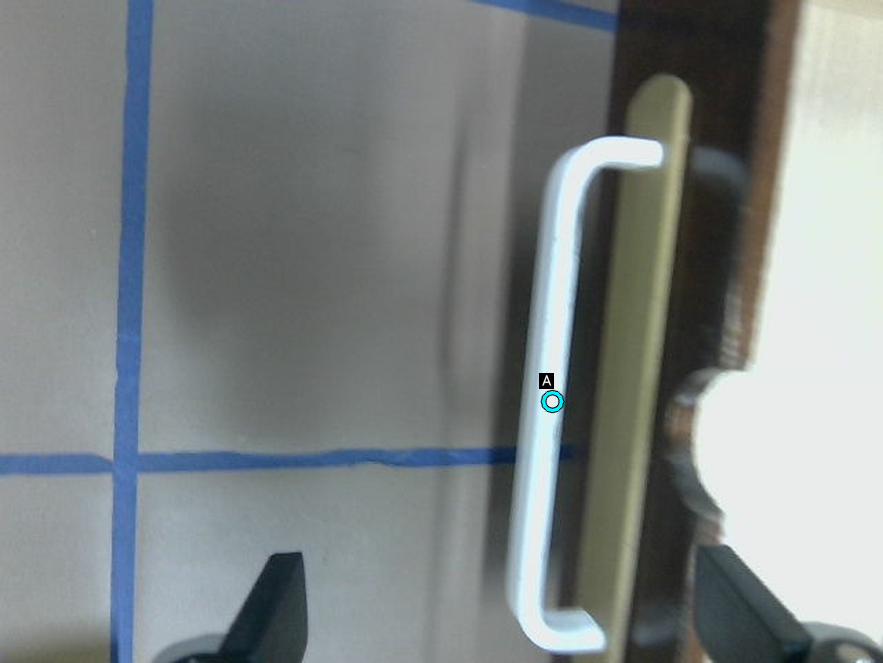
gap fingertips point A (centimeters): 6.0
